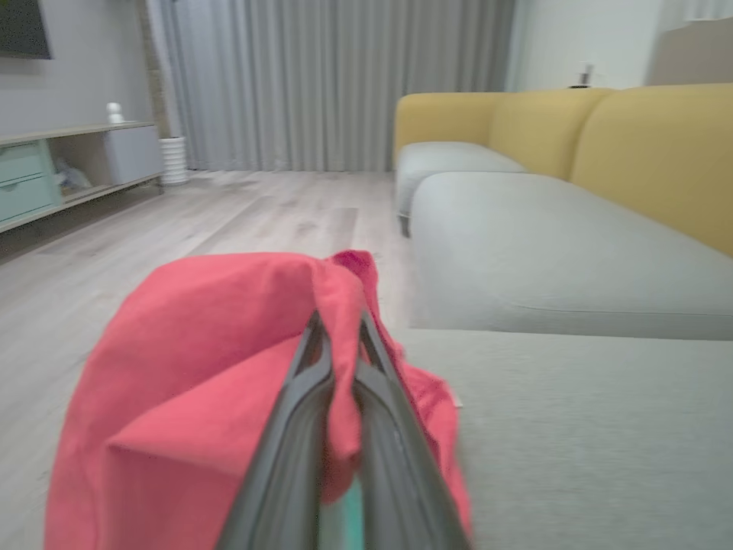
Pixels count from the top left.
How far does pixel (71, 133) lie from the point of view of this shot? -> Pixel (71, 133) has a depth from the camera of 1.86 m.
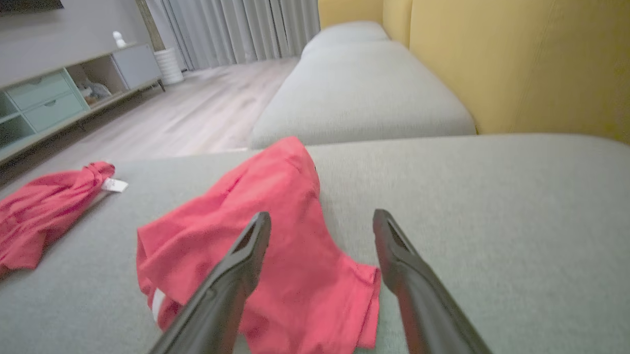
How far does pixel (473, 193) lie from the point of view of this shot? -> Pixel (473, 193) has a depth from the camera of 0.29 m.
